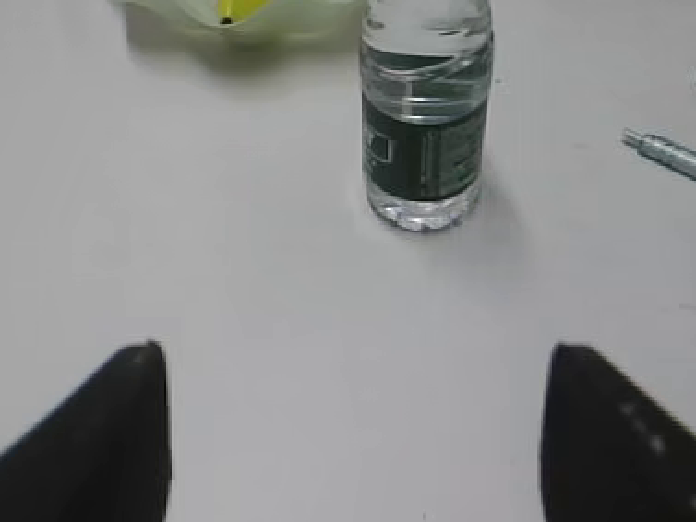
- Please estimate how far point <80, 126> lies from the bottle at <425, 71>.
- It comes to 22.8 cm.
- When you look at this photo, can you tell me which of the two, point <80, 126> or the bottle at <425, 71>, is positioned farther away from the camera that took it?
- Point <80, 126>, by depth.
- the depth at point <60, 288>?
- 43.9 cm or so.
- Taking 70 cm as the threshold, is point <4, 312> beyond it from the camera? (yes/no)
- No
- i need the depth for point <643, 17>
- 55.2 cm.
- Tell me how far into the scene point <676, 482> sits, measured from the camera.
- Looks like 8.7 cm.
